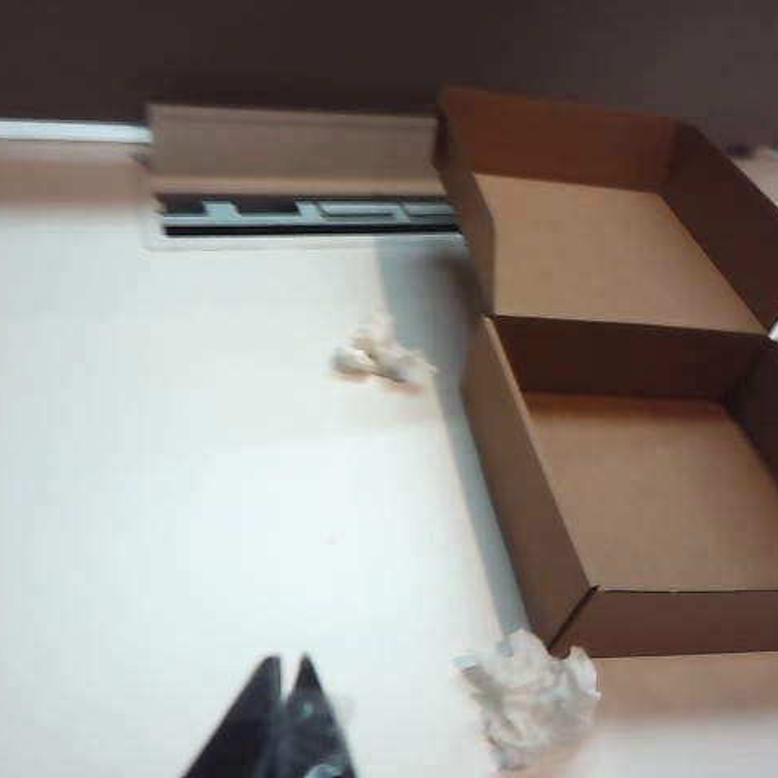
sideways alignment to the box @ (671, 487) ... 19.7 cm to the right
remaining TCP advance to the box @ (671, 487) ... 30.2 cm
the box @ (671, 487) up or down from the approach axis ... down
